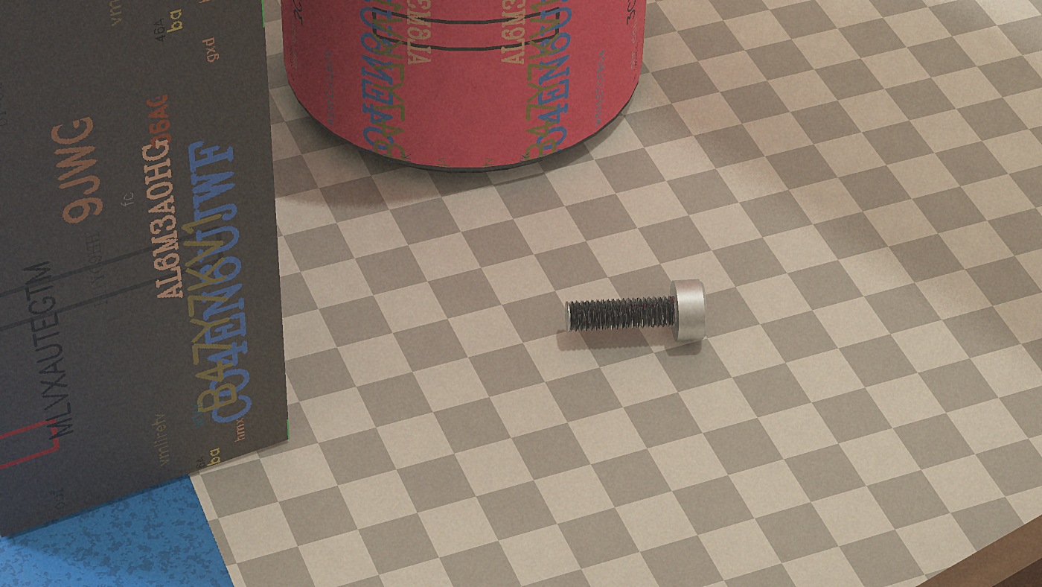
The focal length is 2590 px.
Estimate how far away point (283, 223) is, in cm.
50.3
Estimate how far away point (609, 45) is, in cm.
50.5
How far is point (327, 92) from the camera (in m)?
0.510
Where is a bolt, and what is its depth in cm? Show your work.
Pixel: (647, 312)
Endpoints: (565, 316), (706, 309)
Apparent span = sqrt((706 - 565)^2 + (316 - 309)^2) = 141 px
Real span: about 2.6 cm
Depth = focal length * real span / apparent span = 2590 * 2.6 / 141 = 47.8 cm
